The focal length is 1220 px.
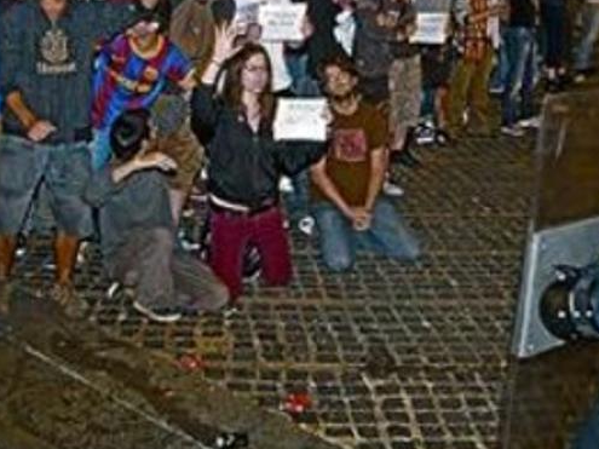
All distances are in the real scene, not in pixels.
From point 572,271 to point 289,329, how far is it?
3026 millimetres

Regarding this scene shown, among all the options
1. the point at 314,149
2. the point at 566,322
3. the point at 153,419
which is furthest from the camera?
the point at 314,149

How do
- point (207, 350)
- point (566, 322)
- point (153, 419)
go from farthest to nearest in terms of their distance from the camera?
point (207, 350), point (153, 419), point (566, 322)

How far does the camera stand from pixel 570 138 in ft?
12.1

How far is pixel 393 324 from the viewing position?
662 cm

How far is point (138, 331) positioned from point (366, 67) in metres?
3.72

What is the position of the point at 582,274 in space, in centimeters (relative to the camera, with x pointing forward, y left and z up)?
(348, -81, -14)

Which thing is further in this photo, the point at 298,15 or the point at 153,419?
the point at 298,15

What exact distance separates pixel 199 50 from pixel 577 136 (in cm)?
453

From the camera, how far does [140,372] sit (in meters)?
5.81

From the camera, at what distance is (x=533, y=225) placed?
3.70m

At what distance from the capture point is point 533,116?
490 inches

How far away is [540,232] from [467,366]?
2455 millimetres

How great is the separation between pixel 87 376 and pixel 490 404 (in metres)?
1.86

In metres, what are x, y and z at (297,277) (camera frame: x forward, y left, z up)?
(7.40, 0.01, -0.32)

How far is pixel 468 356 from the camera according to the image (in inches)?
244

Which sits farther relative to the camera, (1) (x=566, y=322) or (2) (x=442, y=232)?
(2) (x=442, y=232)

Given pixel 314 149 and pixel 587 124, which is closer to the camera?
pixel 587 124

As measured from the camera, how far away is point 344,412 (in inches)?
217

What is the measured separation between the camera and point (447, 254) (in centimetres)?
792

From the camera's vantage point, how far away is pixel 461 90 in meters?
11.6

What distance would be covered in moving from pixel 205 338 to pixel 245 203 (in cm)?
103

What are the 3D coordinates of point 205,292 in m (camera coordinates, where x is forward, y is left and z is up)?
(6.68, 0.51, -0.37)
